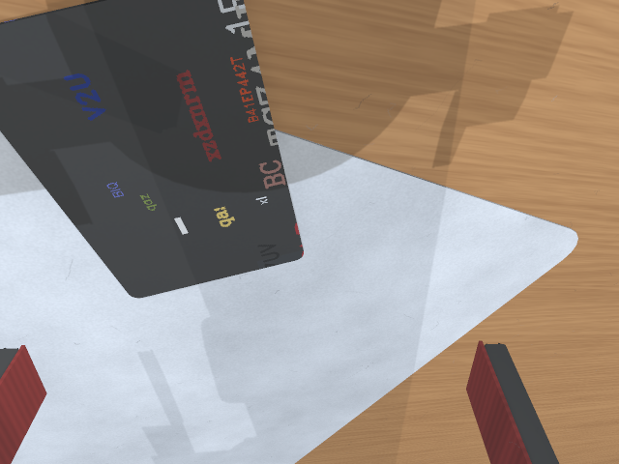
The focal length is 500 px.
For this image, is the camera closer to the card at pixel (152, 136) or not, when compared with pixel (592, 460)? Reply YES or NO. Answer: YES.
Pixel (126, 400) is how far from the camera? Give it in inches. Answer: 8.0 in.
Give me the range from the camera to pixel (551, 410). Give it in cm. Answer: 34.0 cm.
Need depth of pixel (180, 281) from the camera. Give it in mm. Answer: 150 mm.
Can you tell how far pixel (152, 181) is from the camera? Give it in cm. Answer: 11.8 cm.
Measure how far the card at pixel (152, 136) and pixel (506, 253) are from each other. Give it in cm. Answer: 12.6 cm.
